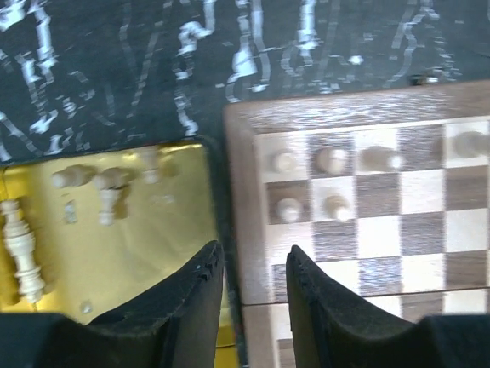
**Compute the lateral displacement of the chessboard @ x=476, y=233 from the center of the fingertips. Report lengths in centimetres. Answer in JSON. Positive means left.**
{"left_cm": -15.5}

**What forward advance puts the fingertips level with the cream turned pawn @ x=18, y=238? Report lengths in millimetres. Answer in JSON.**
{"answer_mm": 74}

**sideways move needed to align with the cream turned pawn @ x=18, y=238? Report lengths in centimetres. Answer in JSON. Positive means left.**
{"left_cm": 17.7}

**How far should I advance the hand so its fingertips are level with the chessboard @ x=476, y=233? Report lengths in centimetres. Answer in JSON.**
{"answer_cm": 6.7}

